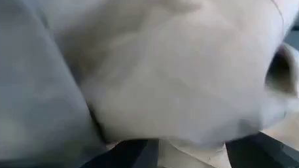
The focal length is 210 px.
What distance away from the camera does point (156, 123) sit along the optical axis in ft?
0.254

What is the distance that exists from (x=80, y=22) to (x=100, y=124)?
0.148ft

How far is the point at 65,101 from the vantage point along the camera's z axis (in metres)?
0.081

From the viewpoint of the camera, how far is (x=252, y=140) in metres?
0.073

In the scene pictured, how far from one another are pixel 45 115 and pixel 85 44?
34 millimetres

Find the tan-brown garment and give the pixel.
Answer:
(188, 159)

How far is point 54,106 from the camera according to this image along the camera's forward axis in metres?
0.080

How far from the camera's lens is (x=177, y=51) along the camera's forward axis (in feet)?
0.259

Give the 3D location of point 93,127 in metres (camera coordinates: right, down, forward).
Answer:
(-0.022, 0.017, 0.086)

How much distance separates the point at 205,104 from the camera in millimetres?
77

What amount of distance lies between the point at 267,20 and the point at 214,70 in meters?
0.032

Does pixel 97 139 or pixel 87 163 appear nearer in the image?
pixel 87 163

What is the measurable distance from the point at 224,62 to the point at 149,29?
0.031 m

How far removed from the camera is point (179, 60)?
0.258 ft

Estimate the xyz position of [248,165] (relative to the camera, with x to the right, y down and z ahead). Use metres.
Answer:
(0.037, 0.030, 0.075)

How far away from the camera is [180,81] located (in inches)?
3.05
